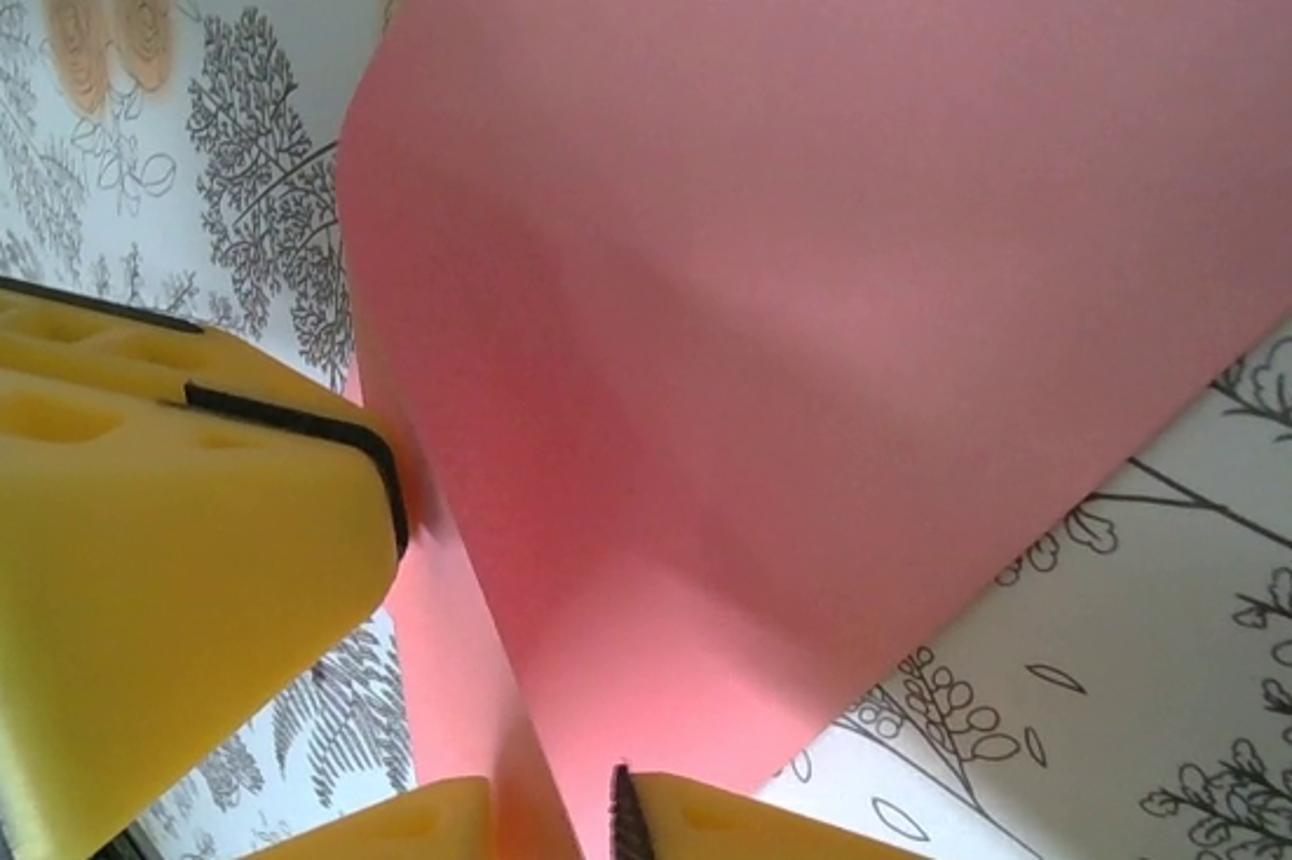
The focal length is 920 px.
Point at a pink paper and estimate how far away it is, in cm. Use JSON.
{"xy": [793, 242], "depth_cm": 9.1}
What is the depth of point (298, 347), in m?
0.173
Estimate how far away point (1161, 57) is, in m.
0.065
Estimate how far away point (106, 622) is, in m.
0.070
